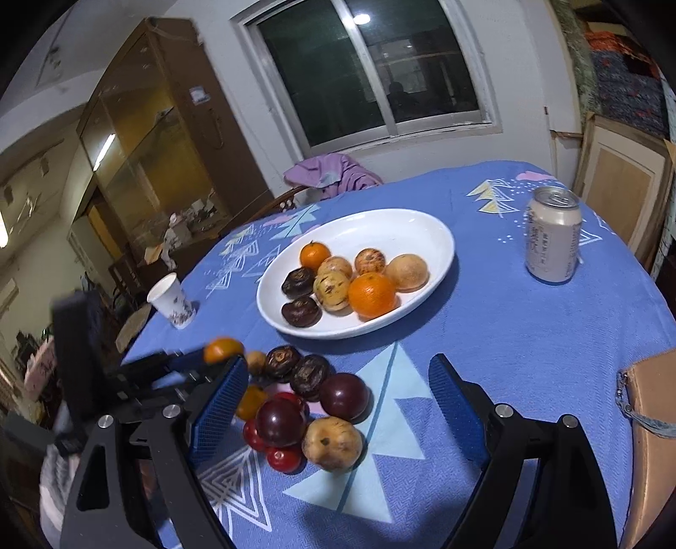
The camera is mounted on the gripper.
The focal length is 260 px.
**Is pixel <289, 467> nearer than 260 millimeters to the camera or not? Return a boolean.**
true

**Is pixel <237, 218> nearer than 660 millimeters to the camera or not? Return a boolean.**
false

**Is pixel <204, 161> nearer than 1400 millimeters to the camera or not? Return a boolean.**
true

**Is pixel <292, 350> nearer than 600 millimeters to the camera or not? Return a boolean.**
true

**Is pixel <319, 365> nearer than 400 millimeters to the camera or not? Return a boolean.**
true

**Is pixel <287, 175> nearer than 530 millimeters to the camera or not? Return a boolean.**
false

